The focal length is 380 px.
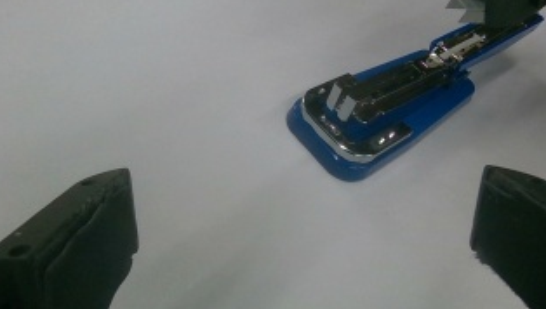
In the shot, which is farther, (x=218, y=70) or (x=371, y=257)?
(x=218, y=70)

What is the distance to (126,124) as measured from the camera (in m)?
0.195

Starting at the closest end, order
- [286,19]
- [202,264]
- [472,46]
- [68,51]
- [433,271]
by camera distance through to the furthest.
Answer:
[202,264]
[433,271]
[68,51]
[472,46]
[286,19]

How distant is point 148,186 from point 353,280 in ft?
0.340

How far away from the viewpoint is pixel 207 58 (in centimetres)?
23.7

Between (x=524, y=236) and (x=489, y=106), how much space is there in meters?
0.219

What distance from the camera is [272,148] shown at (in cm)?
20.4

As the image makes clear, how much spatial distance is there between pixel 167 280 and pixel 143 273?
1.0cm

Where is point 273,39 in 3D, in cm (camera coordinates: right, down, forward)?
(0.1, -8.0, 26.2)

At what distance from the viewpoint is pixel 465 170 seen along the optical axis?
223mm

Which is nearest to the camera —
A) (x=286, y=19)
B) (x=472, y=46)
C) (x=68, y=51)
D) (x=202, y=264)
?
(x=202, y=264)

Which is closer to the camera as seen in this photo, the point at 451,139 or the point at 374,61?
the point at 451,139

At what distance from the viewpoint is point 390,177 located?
0.208 meters

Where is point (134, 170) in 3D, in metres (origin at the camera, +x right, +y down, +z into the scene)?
(-0.066, 0.008, 0.180)

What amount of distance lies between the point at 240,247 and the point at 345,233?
5.1 cm

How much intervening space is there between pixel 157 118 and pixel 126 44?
0.209 feet

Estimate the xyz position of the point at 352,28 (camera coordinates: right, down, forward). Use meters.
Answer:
(0.060, -0.096, 0.288)

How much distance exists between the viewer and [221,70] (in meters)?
0.233

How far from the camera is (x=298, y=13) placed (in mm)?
287

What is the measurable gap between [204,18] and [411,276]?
20.7cm

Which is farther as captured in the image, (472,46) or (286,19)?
(286,19)

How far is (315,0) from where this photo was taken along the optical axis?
0.991ft

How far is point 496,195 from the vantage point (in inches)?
3.24
